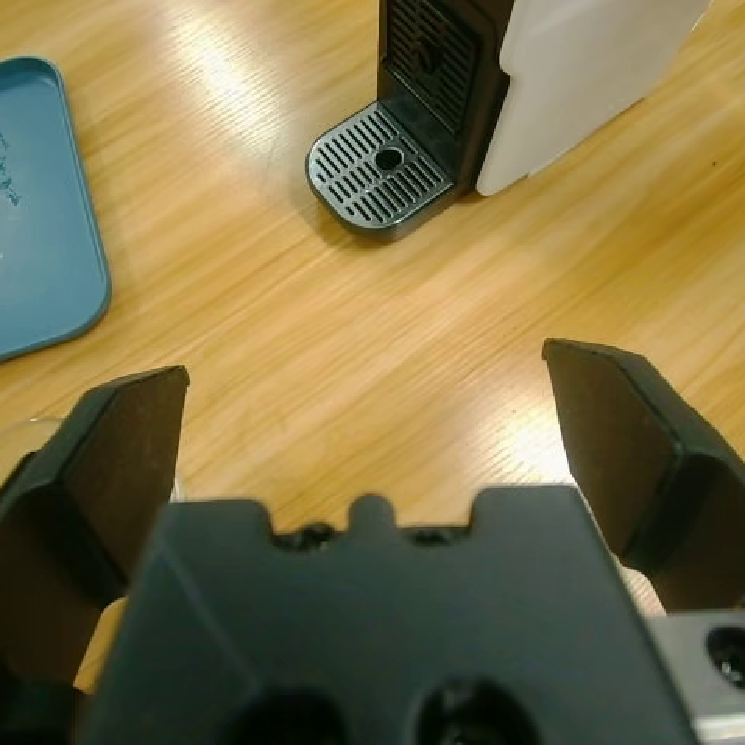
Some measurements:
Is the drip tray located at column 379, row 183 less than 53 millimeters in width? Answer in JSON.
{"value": false}

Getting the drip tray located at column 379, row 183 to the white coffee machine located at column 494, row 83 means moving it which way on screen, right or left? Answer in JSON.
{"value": "right"}

